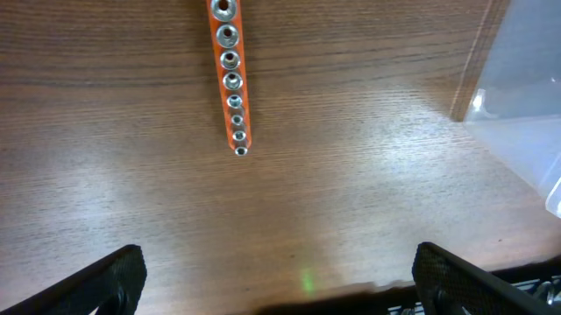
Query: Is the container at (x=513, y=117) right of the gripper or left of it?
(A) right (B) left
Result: A
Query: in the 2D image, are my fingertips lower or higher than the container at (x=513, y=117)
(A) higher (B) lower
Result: B
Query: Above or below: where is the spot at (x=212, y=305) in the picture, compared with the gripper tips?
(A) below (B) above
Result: A
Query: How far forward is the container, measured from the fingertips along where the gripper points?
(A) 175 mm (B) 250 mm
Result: A
